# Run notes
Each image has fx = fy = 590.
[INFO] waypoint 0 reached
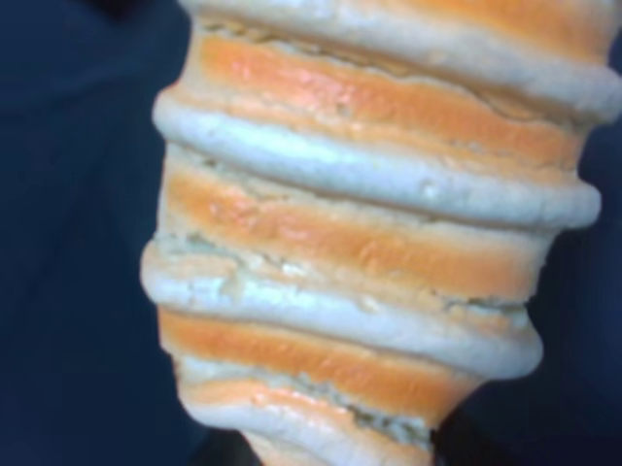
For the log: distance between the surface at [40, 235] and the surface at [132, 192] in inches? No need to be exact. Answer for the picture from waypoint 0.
Roughly 2 inches.
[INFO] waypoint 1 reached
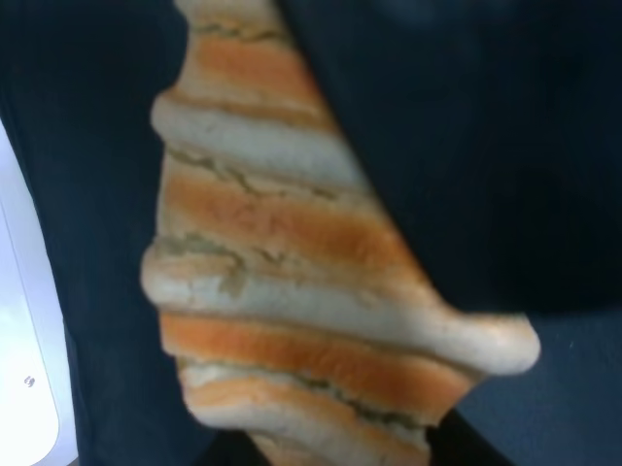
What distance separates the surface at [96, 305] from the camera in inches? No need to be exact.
Roughly 14 inches.
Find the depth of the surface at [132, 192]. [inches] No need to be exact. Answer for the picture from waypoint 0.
Roughly 11 inches.
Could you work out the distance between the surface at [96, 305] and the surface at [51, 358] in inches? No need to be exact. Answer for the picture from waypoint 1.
Roughly 8 inches.
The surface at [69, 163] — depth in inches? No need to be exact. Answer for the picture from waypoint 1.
Roughly 13 inches.
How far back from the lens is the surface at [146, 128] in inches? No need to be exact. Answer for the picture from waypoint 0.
Roughly 11 inches.
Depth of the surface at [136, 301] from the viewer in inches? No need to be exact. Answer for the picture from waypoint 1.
Roughly 14 inches.
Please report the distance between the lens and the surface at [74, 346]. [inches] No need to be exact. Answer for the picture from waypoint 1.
Roughly 14 inches.
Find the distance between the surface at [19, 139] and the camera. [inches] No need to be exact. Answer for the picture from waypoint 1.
Roughly 13 inches.
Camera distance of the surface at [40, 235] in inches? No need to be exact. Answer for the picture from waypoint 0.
Roughly 12 inches.
